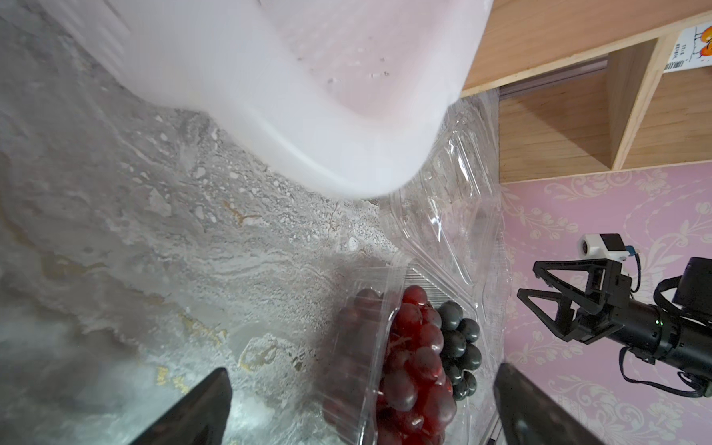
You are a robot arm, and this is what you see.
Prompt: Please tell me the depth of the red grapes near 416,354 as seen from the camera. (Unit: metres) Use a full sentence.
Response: The red grapes near 416,354 lies at roughly 0.15 m from the camera.

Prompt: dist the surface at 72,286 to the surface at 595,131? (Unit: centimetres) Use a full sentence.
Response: A straight line from the surface at 72,286 to the surface at 595,131 would be 76 cm long.

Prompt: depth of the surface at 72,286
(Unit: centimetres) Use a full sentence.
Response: The surface at 72,286 sits 9 cm from the camera.

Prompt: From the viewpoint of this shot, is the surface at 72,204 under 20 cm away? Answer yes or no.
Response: Yes

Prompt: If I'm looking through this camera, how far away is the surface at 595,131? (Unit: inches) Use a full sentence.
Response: Looking through the camera, the surface at 595,131 is about 21 in away.

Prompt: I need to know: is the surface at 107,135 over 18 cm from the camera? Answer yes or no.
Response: No

